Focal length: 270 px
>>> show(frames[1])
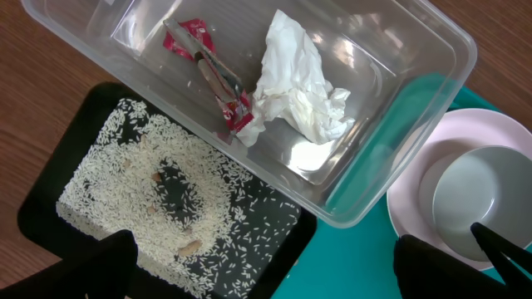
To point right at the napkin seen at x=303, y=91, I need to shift 36 mm right and 7 mm up.
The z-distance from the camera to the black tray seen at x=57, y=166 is 295 mm.
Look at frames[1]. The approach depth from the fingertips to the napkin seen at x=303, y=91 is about 192 mm.
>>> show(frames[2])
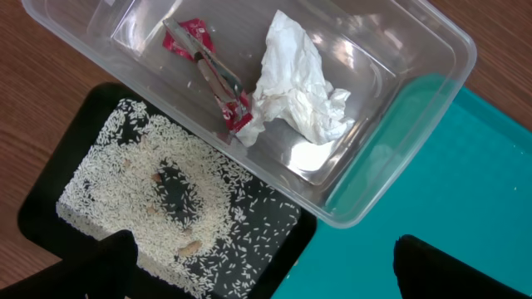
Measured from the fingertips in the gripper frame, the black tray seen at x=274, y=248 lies 10 mm right, 175 mm down and 167 mm forward.
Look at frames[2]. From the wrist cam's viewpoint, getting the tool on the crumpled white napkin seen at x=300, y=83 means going up.
